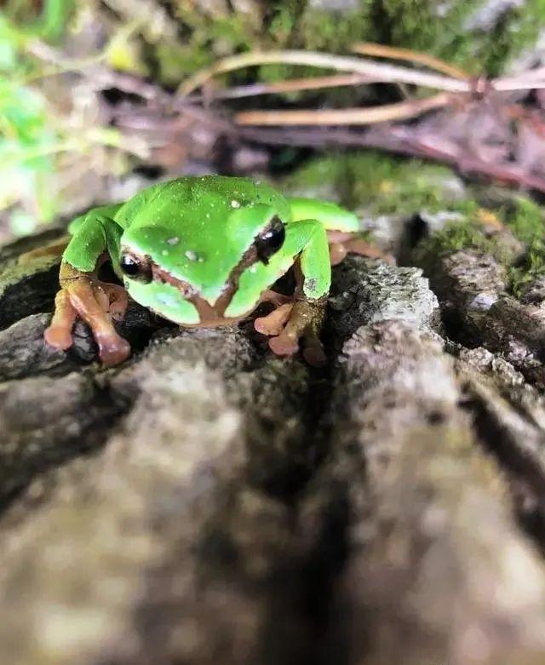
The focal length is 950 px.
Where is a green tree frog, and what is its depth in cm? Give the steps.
Position in the image: (203, 262)
Opposite edges: (60, 275), (359, 247)
Size in pixels = √((359 − 60)² + (275 − 247)²) = 300 px
Actual size ≈ 2.6 cm
Depth = focal length × actual size / size in pixels = 950 × 2.6 / 300 = 8.2 cm
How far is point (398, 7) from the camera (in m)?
0.113
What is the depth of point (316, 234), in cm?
9.0
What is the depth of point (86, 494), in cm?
6.4
